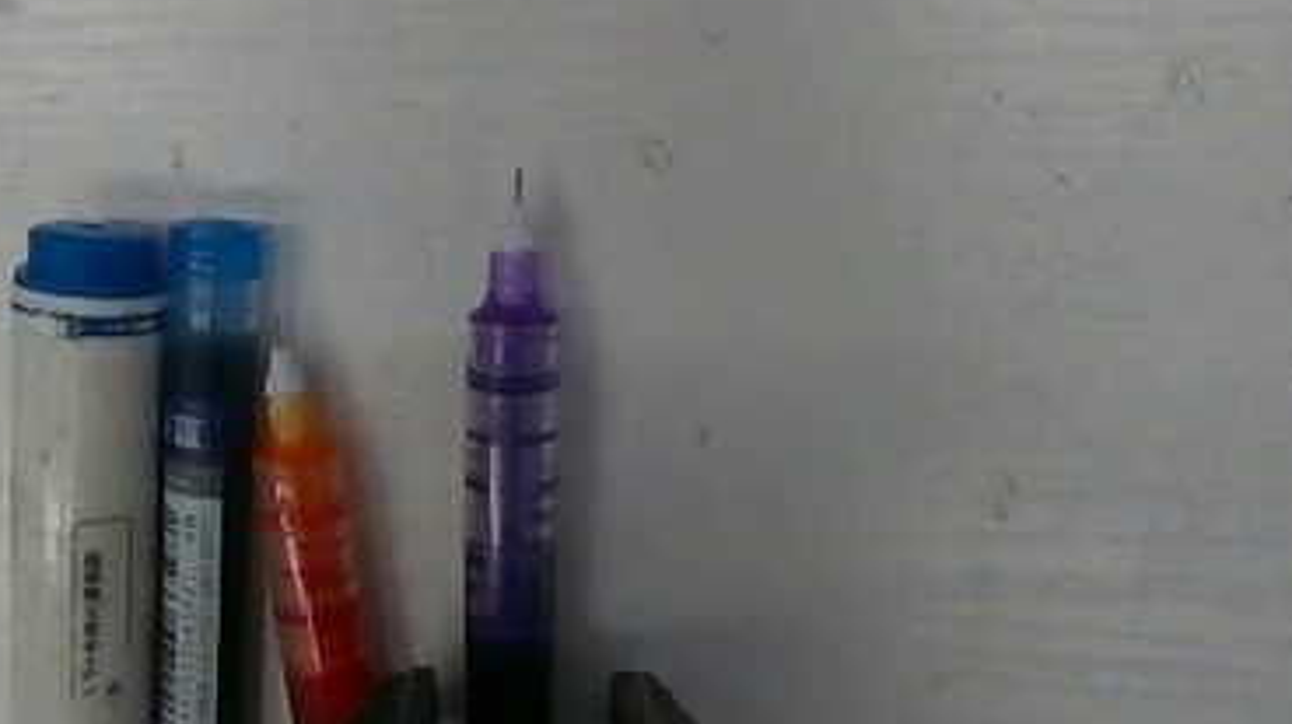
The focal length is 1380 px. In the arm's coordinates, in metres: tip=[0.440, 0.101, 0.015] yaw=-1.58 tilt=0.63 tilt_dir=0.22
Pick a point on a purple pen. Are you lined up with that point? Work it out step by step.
Purple pen: at (516, 327)
Spot straight below the gripper: (519, 635)
Error right in the image ≈ 0.002 m
Error up in the image ≈ 0.035 m
Image right, in the arm's axes = (cos(yaw), sin(yaw)) = (cos(-1.58), sin(-1.58)) = (-0.009, -1.000)
Image up, in the arm's axes = (-sin(yaw), cos(yaw)) = (1.000, -0.009)
Move = error right · image right + error up · image up = 0.002 · (-0.009, -1.000) + 0.035 · (1.000, -0.009) = (0.035, -0.002) m
New position = tip + move = (0.440, 0.101) + (0.035, -0.002) = (0.475, 0.099) m
Length of the move = √(0.035² + (-0.002)²) = 0.035 m
Lined up (within 0.02 m)? 0.035 ≥ 0.02, so no
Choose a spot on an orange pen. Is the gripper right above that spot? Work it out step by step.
Orange pen: at (330, 655)
Spot straight below the gripper: (519, 635)
Error right in the image ≈ -0.019 m
Error up in the image ≈ -0.001 m
Image right, in the arm's axes = (cos(yaw), sin(yaw)) = (cos(-1.58), sin(-1.58)) = (-0.009, -1.000)
Image up, in the arm's axes = (-sin(yaw), cos(yaw)) = (1.000, -0.009)
Move = error right · image right + error up · image up = -0.019 · (-0.009, -1.000) + (-0.001) · (1.000, -0.009) = (-0.001, 0.019) m
New position = tip + move = (0.440, 0.101) + (-0.001, 0.019) = (0.439, 0.120) m
Length of the move = √((-0.001)² + 0.019²) = 0.019 m
Lined up (within 0.02 m)? 0.019 < 0.02, so yes
